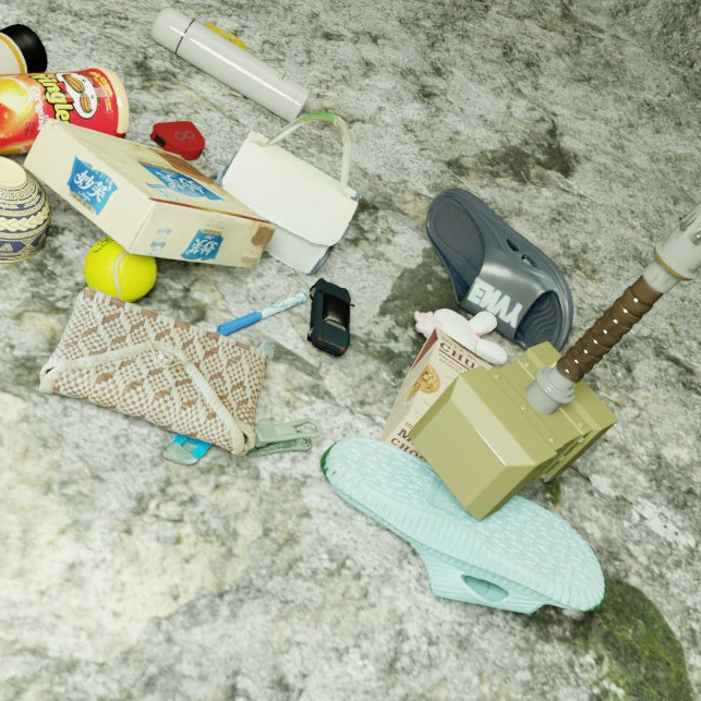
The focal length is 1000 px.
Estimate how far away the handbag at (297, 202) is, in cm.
108.0
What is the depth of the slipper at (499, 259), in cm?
123.7
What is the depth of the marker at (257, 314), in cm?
103.3
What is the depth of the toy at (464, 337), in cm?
116.0
